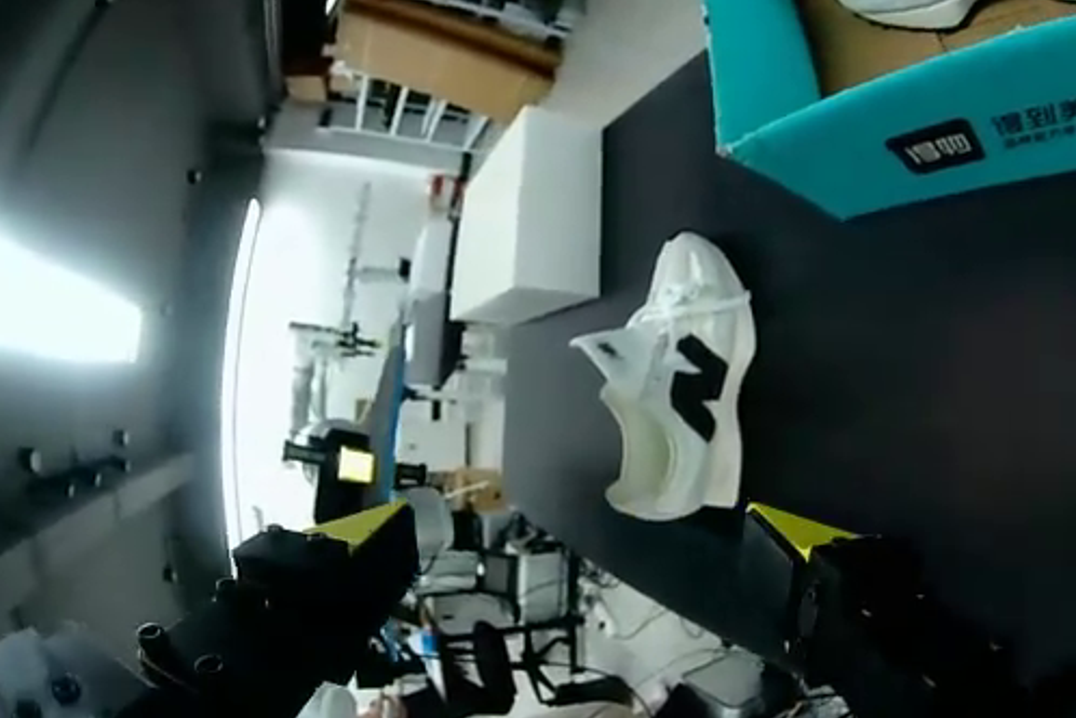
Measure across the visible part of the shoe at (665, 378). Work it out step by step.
True size ~ 14.8 cm
Edge pixels: (601, 394), (750, 359)
Apparent size = sqrt((750 - 601)**2 + (394 - 359)**2) = 153 px
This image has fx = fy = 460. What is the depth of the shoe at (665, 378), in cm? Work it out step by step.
Depth = focal length * true size / apparent size = 460 * 14.8 / 153 = 44.5 cm
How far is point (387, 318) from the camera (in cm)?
420.2
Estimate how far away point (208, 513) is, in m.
3.382
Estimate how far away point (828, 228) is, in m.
0.350
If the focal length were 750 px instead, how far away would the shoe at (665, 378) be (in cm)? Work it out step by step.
Depth = focal length * true size / apparent size = 750 * 14.8 / 153 = 72.5 cm
